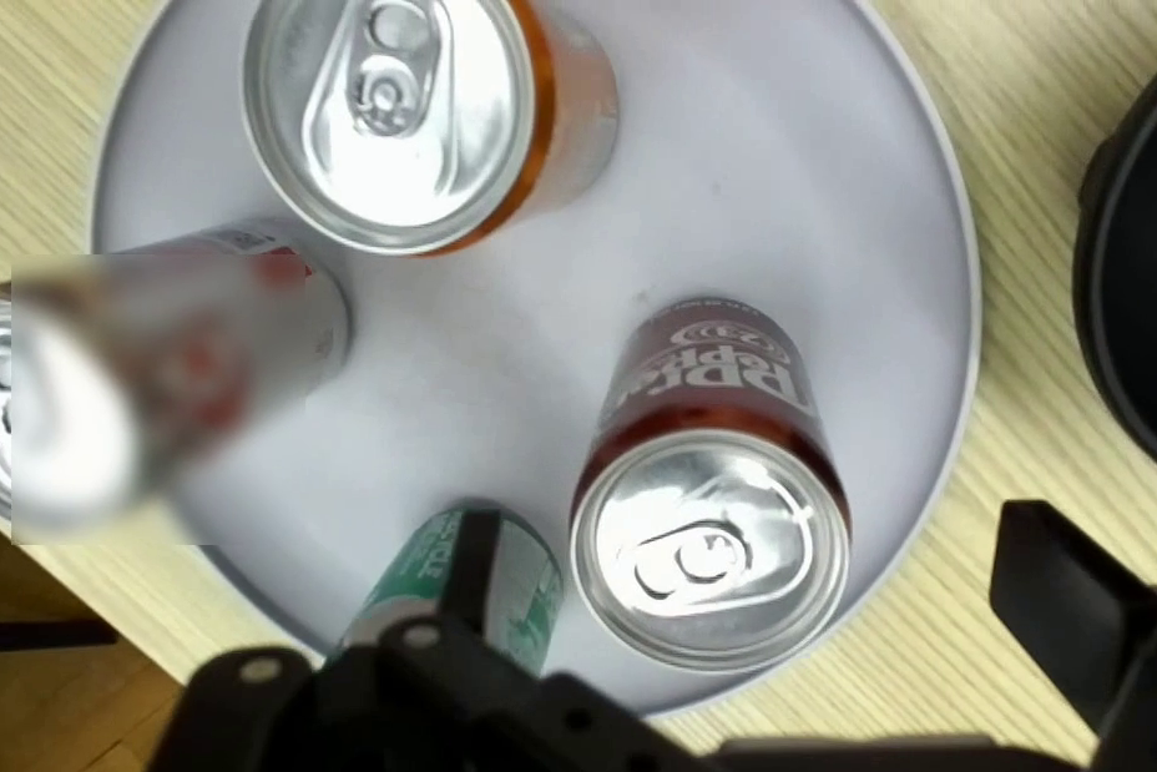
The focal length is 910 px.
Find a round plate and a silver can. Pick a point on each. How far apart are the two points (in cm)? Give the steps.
Round plate: pixel (773, 201), depth ≈ 25.2 cm
Silver can: pixel (119, 359), depth ≈ 19.1 cm
Offset across the image ≈ 15.8 cm
Depth offset = 25.2 − 19.1 = 6.1 cm
Straight-line distance = √(offset across the image² + depth offset²) = √(15.8² + 6.1²) = 16.9 cm
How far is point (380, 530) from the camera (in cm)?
31.1
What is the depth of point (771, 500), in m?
0.173
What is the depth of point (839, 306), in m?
0.258
